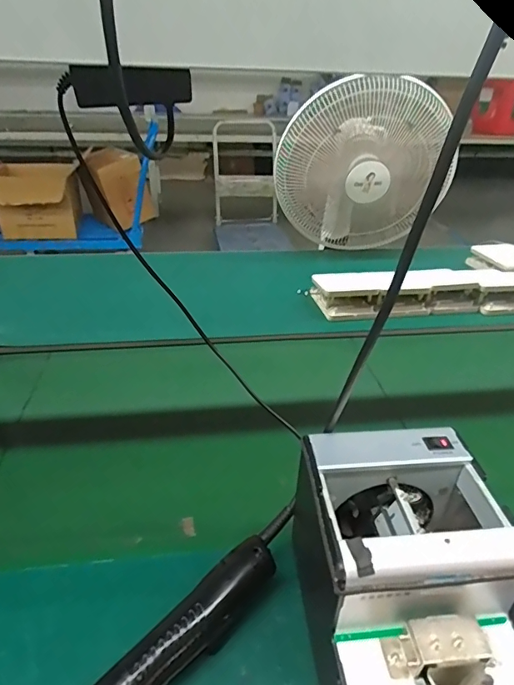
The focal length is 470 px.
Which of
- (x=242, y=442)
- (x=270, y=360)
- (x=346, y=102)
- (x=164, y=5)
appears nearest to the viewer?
(x=164, y=5)

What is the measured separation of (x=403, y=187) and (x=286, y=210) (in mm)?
281

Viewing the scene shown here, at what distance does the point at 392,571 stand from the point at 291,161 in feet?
3.123

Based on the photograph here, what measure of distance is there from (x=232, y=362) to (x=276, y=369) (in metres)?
0.080

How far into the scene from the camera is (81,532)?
0.495 meters

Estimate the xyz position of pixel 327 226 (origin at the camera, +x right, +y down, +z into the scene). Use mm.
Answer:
(189, -309, 1259)

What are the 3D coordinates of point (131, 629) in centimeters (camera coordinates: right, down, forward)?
(-10.6, 24.2, 39.6)

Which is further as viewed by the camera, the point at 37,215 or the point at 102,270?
the point at 37,215

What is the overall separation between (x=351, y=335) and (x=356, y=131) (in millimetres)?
506

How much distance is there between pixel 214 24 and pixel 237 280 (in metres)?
0.858

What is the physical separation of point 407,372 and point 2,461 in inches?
26.50

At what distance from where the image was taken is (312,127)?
1005 millimetres

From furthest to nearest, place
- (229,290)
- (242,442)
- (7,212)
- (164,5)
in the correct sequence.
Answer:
(7,212), (229,290), (242,442), (164,5)

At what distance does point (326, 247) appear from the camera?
1270 mm

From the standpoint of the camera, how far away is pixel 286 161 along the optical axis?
41.59 inches

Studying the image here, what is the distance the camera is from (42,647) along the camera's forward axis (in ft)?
1.225

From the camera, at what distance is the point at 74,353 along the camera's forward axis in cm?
76.9

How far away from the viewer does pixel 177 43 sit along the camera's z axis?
0.282 m

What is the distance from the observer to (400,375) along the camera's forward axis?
2.900 feet

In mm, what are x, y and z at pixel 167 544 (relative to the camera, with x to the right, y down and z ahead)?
(-89, 200, 465)

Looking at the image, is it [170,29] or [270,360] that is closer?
[170,29]

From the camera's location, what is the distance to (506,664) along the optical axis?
29.6 centimetres

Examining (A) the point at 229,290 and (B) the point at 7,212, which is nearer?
(A) the point at 229,290
